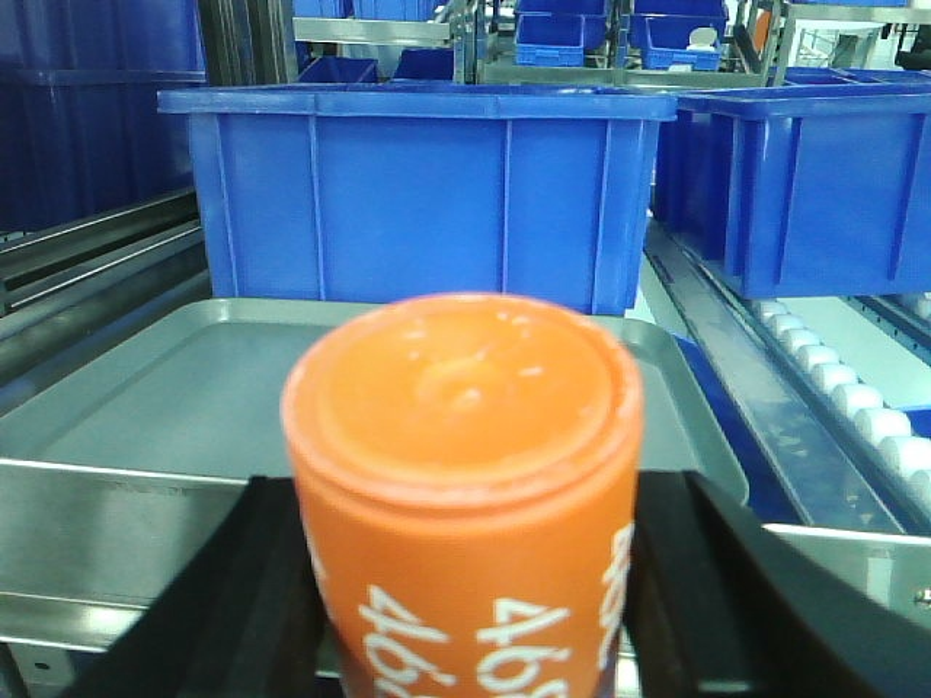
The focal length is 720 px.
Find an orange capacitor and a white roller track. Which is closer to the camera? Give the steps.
Orange capacitor: at (464, 436), depth ≈ 8.0 cm
White roller track: at (858, 407), depth ≈ 44.7 cm
Compare the depths: 8.0 < 44.7
Closer to the camera: orange capacitor
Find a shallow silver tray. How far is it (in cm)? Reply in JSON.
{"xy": [160, 393], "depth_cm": 42.5}
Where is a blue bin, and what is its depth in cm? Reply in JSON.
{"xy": [424, 188], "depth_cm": 51.4}
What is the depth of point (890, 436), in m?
0.407
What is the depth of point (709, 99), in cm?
69.3
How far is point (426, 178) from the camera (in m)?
0.511
